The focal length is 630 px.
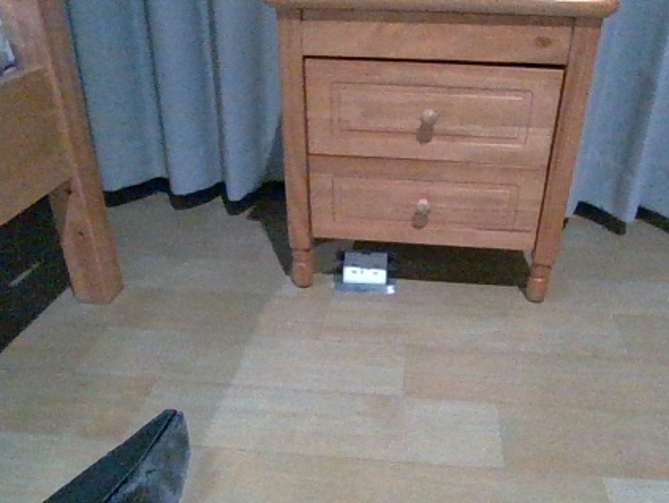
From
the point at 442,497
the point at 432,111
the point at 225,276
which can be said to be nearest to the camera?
the point at 442,497

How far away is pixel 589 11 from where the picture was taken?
829mm

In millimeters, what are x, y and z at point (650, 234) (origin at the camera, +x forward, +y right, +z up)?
(1310, 676, 36)

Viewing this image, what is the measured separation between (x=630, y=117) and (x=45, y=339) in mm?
1124

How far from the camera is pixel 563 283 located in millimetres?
1149

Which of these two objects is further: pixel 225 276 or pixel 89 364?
pixel 225 276

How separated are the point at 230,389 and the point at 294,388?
94mm

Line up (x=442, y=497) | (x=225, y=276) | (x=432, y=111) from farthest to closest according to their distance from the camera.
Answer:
(x=225, y=276)
(x=432, y=111)
(x=442, y=497)

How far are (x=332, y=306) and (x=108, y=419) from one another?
41.5 centimetres

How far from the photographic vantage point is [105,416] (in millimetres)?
876

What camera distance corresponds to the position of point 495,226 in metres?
1.000

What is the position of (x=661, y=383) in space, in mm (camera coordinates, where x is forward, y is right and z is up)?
(887, 485, -195)

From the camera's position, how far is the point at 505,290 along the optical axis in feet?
3.720

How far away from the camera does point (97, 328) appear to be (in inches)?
42.77

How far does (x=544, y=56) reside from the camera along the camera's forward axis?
0.874 meters

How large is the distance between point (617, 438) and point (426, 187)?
1.514 ft

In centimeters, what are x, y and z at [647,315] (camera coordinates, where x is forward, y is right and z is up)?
(105.0, 54.2, -11.0)

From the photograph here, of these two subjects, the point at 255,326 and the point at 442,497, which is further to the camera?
the point at 255,326

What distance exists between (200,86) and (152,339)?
20.77 inches

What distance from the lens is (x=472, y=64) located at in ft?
2.995

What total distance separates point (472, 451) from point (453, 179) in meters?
0.416

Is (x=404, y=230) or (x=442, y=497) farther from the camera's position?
(x=404, y=230)

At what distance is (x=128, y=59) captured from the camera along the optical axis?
1.282 m
